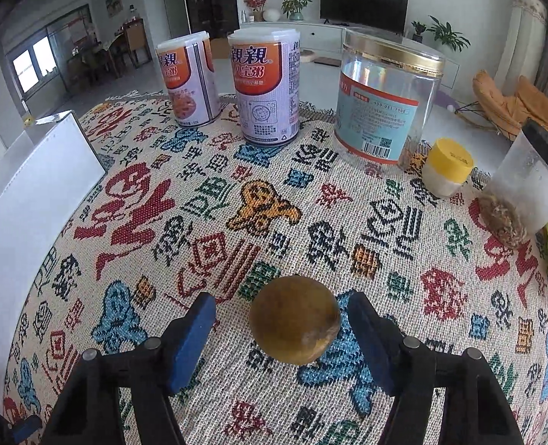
The small yellow-lidded pot at x=447, y=167 sits 16.1 cm from the camera.
The gold lid at x=396, y=54 sits 12.0 cm from the camera.
The round brown-green fruit at x=294, y=320 sits 9.6 cm from the camera.
The spot at x=267, y=155 sits 22.0 cm from the camera.
The spot at x=174, y=147 sits 24.4 cm from the camera.
The spot at x=137, y=91 sits 41.0 cm from the camera.
